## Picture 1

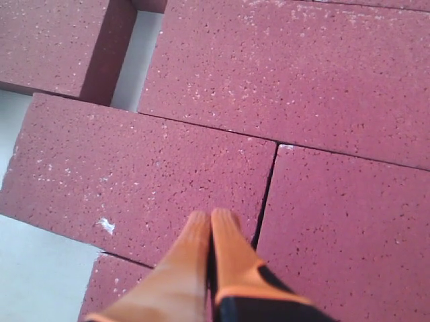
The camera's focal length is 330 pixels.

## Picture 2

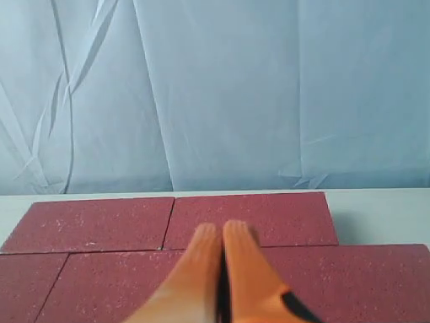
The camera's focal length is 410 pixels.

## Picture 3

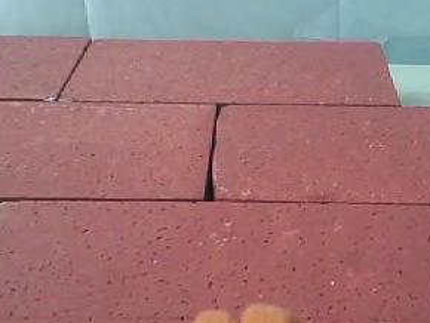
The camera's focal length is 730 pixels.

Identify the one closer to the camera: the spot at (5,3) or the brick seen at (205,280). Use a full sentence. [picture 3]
Of the spot at (5,3) and the brick seen at (205,280), the camera is closer to the brick seen at (205,280).
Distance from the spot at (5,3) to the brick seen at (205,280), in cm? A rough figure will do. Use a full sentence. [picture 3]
Taking depth into account, the brick seen at (205,280) and the spot at (5,3) are 48 cm apart.
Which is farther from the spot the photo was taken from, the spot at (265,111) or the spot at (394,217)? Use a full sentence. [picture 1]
Comparing how far the spot at (265,111) and the spot at (394,217) are from the camera, the farther is the spot at (265,111).
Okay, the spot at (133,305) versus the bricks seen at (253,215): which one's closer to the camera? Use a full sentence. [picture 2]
Looking at the spot at (133,305) and the bricks seen at (253,215), what sits nearer the lens is the spot at (133,305).
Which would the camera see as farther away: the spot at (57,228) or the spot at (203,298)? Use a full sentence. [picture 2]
Between the spot at (57,228) and the spot at (203,298), the greater distance from the camera belongs to the spot at (57,228).
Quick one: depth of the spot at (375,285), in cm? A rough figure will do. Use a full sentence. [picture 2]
Relative to the camera, the spot at (375,285) sits at a depth of 49 cm.
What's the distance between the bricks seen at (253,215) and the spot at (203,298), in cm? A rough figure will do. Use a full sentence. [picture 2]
The straight-line distance between the bricks seen at (253,215) and the spot at (203,298) is 55 cm.
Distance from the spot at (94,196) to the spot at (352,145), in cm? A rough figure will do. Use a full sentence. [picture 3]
Taking depth into account, the spot at (352,145) and the spot at (94,196) are 16 cm apart.
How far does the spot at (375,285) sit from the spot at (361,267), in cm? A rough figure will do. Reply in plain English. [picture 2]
Straight-line distance, the spot at (361,267) to the spot at (375,285): 3 cm.
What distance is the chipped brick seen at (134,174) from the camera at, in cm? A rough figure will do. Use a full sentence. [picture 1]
From where the picture was taken, the chipped brick seen at (134,174) is about 28 cm away.
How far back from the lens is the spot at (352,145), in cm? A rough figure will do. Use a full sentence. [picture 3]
The distance from the camera to the spot at (352,145) is 45 cm.
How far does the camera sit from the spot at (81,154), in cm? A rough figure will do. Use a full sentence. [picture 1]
The camera sees the spot at (81,154) at a depth of 30 cm.
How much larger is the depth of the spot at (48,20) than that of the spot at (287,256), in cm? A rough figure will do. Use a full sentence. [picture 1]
The range offset of the spot at (48,20) beyond the spot at (287,256) is 10 cm.
